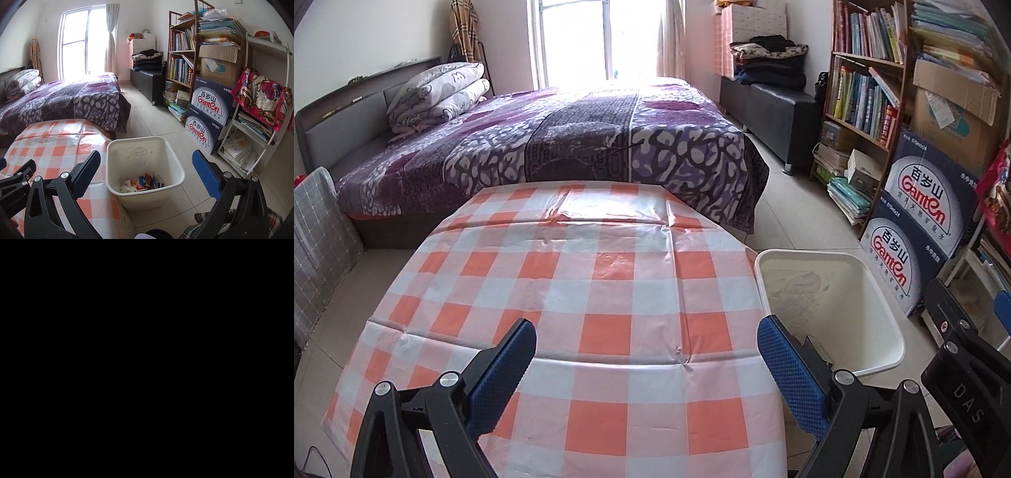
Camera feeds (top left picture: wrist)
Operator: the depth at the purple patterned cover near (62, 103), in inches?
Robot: About 21.2 in.
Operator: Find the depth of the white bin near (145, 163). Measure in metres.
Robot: About 0.492 m.
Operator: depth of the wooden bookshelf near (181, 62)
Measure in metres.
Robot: About 0.977 m.
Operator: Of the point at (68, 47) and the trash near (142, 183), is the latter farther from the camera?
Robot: No.
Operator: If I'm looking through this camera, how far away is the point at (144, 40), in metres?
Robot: About 1.757 m.
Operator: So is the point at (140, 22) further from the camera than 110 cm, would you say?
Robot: Yes.
